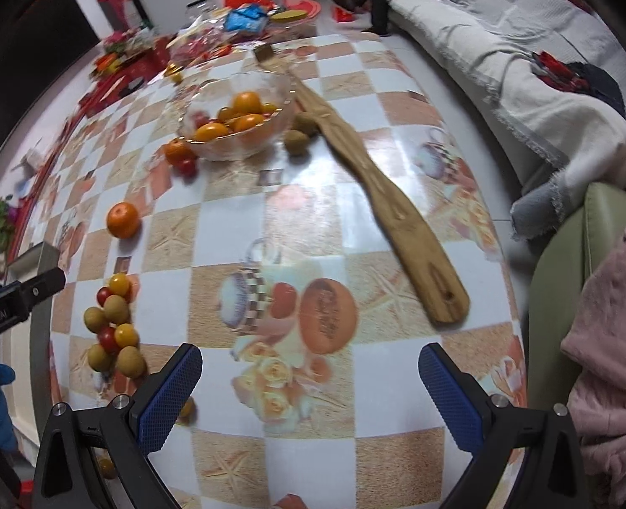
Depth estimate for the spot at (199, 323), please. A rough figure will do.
18 cm.
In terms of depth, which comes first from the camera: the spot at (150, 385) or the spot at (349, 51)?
The spot at (150, 385).
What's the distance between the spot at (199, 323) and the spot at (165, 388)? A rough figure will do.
12 cm.
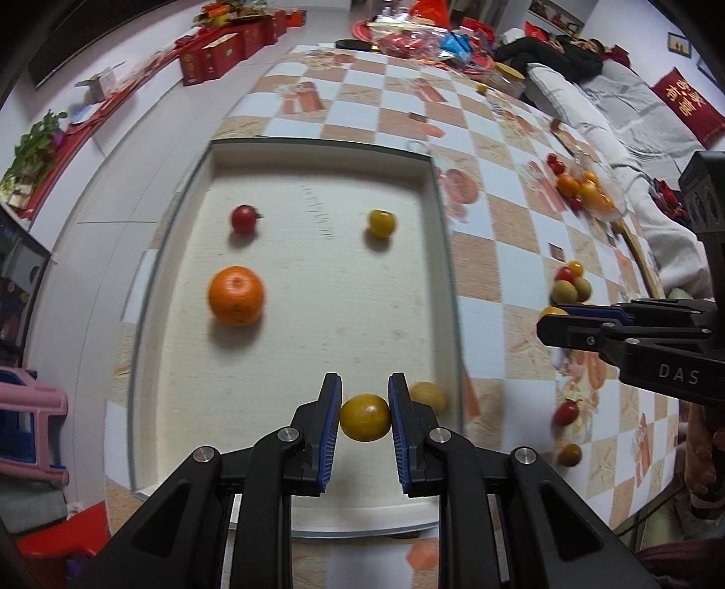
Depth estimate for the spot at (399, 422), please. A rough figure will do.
9 cm.
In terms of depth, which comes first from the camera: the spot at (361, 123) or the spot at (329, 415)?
The spot at (329, 415).
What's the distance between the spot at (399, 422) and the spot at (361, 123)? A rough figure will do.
33 cm.
